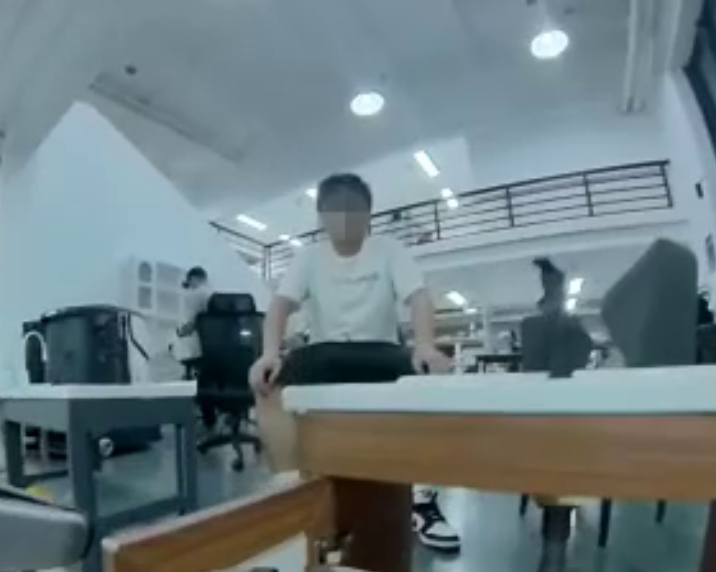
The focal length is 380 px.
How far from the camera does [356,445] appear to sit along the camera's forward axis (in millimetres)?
375

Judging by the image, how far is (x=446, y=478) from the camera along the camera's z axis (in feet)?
1.08

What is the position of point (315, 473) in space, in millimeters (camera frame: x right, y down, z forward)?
(-43, 207, 386)

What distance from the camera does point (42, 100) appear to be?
1.84 metres

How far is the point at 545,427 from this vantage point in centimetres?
30.5

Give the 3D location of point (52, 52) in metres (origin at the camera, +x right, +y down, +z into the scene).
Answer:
(-1.577, -1.389, 1.611)

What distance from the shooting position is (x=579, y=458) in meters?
0.29

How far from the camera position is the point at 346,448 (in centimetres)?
37.9

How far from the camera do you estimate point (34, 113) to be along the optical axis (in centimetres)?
190.5

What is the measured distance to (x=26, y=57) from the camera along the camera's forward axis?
1.57m

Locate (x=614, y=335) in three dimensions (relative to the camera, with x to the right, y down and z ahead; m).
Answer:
(0.687, 0.106, 0.944)

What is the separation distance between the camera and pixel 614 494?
26.8cm
